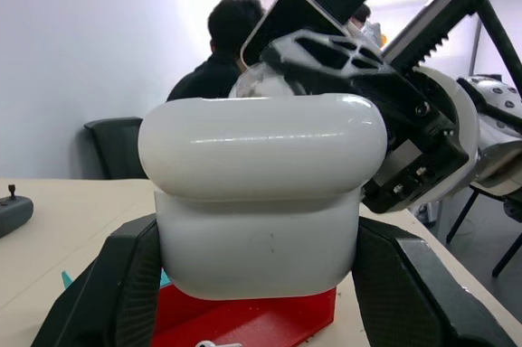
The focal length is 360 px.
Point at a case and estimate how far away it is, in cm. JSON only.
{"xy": [259, 193], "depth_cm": 7.8}
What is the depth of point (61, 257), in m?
0.433
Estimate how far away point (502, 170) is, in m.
0.206
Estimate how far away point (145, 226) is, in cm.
8.7
